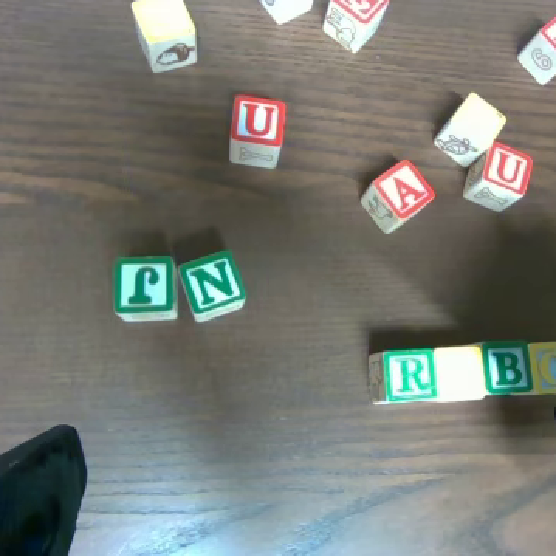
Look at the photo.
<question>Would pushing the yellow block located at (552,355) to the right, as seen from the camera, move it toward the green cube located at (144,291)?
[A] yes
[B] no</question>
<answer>B</answer>
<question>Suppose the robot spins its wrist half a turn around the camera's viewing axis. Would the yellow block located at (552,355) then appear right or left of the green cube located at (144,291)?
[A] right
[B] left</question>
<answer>B</answer>
